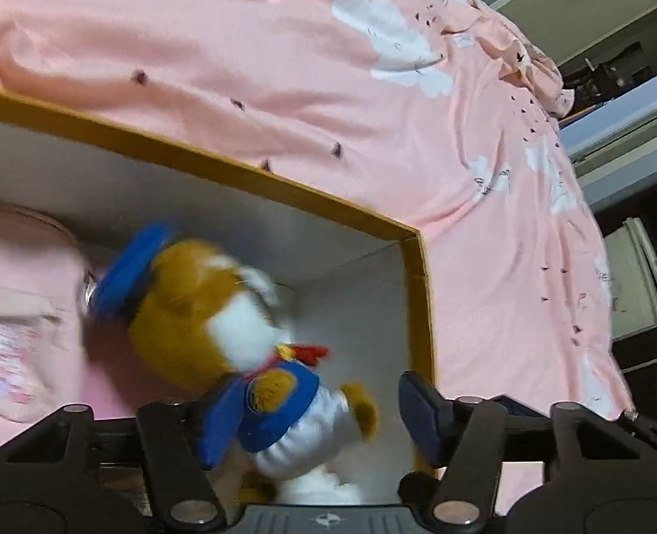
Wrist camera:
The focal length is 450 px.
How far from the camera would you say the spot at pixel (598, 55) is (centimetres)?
Looks like 364.6 cm.
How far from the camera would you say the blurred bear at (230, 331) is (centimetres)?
Looks like 17.7 cm.
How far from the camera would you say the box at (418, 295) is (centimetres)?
Looks like 22.7 cm.
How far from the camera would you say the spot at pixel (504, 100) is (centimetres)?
Looks like 87.0 cm.
